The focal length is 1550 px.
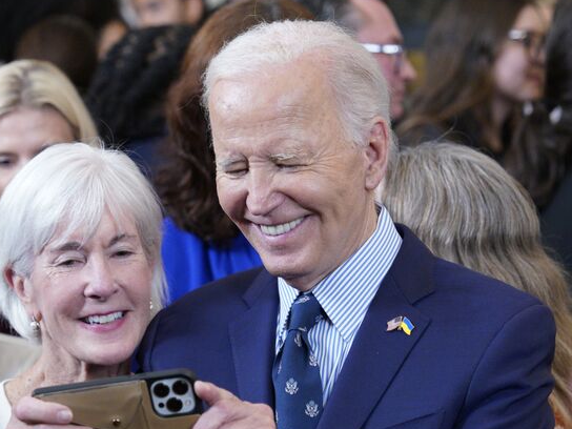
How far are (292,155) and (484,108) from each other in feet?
9.16

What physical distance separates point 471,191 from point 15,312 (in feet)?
2.88

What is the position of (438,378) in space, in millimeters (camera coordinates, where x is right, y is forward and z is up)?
(221, 2242, -236)

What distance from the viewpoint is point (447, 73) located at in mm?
5171

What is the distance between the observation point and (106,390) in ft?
6.80

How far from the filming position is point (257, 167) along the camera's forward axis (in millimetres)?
2421

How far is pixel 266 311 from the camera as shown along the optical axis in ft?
8.00

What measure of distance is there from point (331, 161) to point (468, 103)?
2697 mm

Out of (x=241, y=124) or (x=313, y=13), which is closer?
(x=241, y=124)

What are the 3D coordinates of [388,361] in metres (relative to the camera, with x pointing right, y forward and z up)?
(0.15, 2.28, -0.22)

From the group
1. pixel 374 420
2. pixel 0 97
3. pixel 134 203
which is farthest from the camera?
pixel 0 97

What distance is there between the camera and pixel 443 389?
7.32 ft

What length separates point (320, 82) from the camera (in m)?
2.43

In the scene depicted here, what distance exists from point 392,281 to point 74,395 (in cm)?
56

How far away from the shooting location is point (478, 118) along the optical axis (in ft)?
16.6

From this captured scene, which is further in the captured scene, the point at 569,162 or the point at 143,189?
the point at 569,162

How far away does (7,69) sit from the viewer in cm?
417

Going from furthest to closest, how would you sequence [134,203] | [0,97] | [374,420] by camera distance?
[0,97], [134,203], [374,420]

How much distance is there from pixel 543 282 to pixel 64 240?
89 cm

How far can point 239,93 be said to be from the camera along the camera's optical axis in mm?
2434

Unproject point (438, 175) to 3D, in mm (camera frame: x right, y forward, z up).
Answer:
(289, 2938, 74)

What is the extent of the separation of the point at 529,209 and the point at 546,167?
1393 millimetres

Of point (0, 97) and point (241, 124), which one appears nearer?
point (241, 124)
